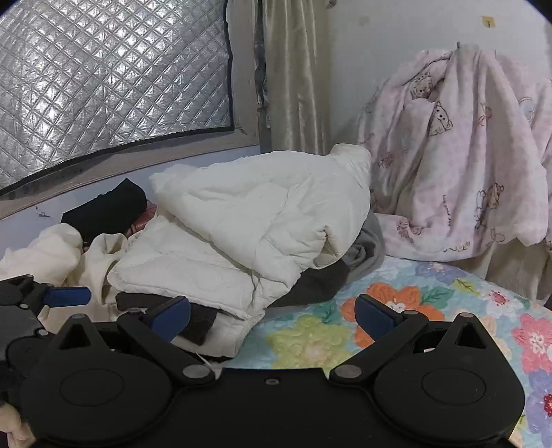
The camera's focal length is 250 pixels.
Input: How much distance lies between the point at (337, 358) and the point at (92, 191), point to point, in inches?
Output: 35in
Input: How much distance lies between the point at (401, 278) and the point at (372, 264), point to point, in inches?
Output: 3in
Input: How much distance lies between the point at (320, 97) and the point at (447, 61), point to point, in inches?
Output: 25in
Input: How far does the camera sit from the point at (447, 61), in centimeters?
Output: 46cm
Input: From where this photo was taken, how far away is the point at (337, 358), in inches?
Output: 14in
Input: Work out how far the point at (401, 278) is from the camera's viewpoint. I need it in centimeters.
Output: 49cm
